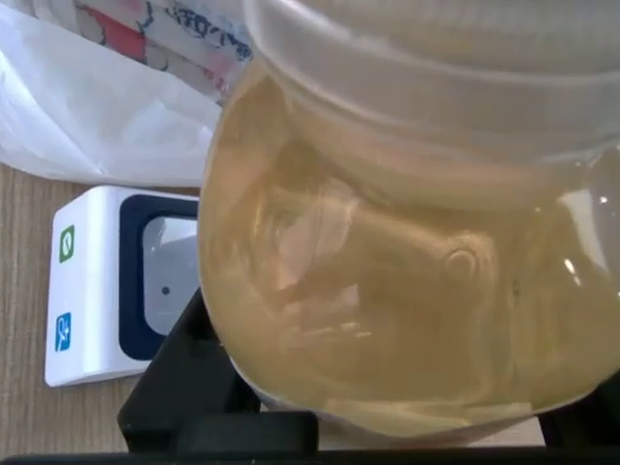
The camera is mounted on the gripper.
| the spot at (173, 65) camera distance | 13.8 inches |
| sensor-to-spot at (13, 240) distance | 9.6 inches |
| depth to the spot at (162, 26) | 13.7 inches |
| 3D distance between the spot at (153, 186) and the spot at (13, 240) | 3.2 inches |
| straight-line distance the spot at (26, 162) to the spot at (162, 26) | 6.8 inches |
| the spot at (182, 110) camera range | 9.9 inches |
